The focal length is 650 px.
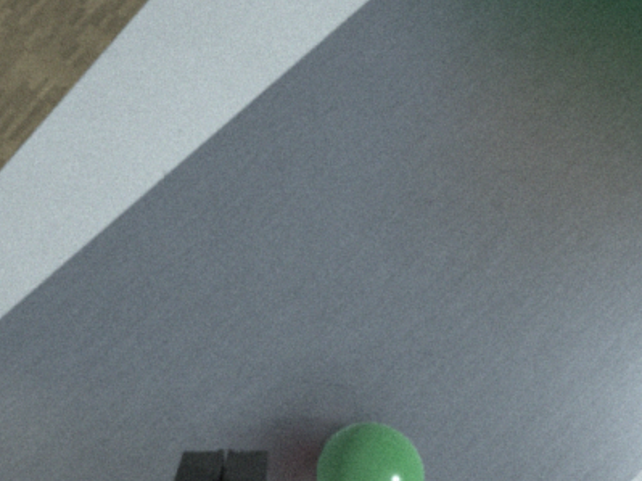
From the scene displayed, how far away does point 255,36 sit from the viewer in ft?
1.02

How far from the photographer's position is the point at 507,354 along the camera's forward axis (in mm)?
272

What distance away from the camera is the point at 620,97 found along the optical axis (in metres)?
0.30

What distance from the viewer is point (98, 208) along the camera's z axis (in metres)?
0.29

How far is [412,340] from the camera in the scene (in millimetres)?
273

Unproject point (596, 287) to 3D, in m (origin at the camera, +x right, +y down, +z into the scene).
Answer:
(0.114, 0.020, 0.279)

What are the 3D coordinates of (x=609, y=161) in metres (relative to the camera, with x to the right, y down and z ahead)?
(0.125, -0.034, 0.294)

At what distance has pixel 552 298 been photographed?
0.28 m

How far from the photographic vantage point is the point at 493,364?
0.27 m

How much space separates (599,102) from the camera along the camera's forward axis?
0.30 m
